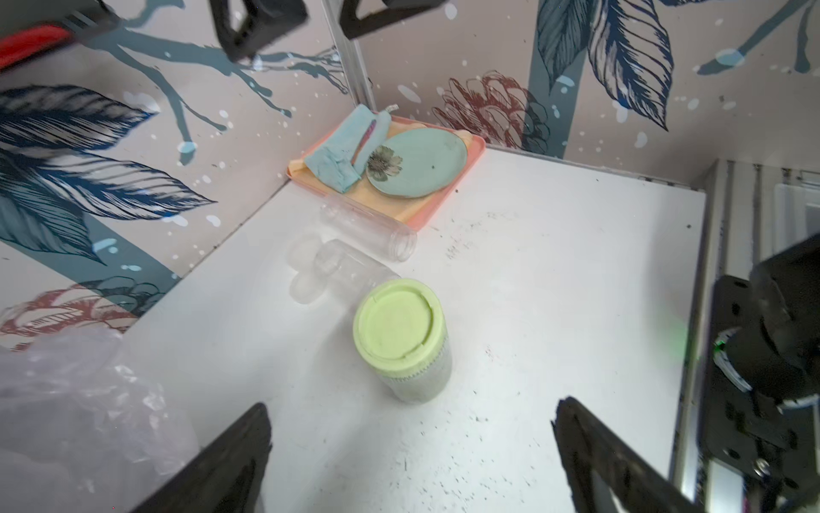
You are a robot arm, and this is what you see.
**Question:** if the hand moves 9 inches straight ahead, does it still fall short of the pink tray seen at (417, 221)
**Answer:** Yes.

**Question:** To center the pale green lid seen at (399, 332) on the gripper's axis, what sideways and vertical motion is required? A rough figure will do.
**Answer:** Left: 0.01 metres, down: 0.08 metres.

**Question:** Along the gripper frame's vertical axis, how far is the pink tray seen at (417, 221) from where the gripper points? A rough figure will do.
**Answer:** Down: 0.09 metres.

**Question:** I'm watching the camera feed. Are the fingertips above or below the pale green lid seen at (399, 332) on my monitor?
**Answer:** Below.

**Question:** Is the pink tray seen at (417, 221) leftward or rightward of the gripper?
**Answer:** Right.

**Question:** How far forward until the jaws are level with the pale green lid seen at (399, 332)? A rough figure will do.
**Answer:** Approx. 0.13 metres.

